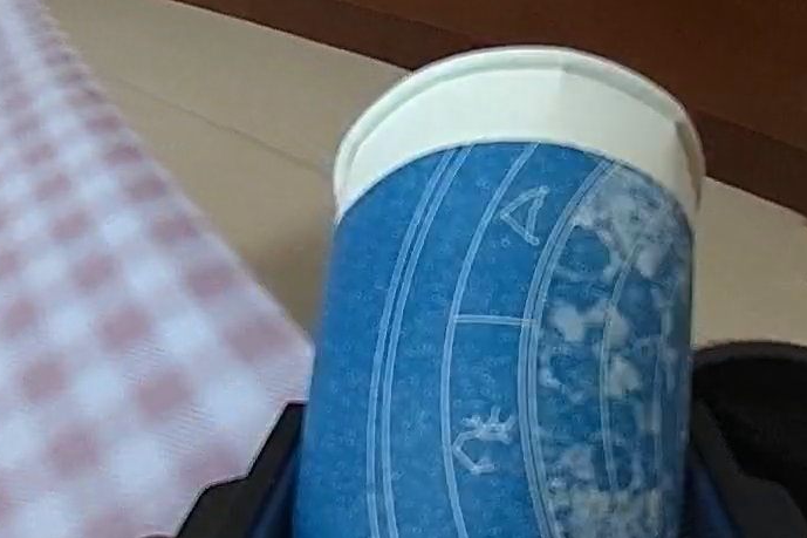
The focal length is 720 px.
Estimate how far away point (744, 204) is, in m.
0.930
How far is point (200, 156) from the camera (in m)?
1.008
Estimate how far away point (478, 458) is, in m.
0.078
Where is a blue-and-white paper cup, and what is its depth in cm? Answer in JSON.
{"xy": [499, 402], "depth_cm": 8.2}
